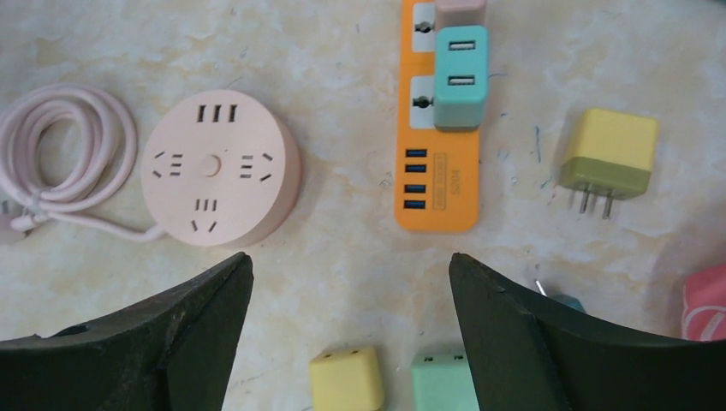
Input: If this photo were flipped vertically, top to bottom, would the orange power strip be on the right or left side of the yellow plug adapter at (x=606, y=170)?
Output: left
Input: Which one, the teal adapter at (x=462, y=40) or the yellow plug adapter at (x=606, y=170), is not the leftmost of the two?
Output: the yellow plug adapter
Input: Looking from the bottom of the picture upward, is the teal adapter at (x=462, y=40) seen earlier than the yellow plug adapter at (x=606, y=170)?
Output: no
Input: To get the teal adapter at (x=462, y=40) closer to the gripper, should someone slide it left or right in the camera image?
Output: left
